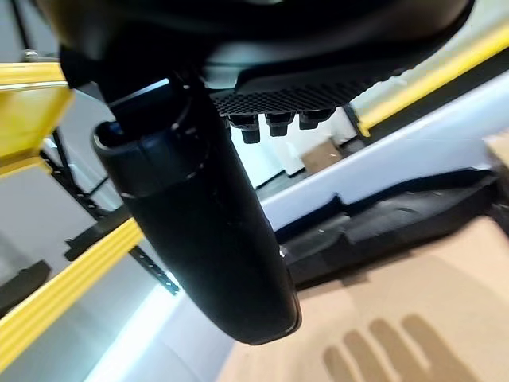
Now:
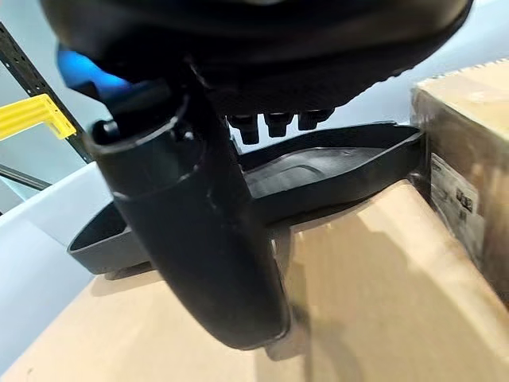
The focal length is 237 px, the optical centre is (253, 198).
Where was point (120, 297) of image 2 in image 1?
hidden
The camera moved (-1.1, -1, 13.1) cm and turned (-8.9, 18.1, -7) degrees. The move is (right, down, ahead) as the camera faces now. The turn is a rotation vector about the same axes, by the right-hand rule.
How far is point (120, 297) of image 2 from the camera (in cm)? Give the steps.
Match in image 1: hidden, so can't triangulate
Estimated depth ~ 19.3 cm
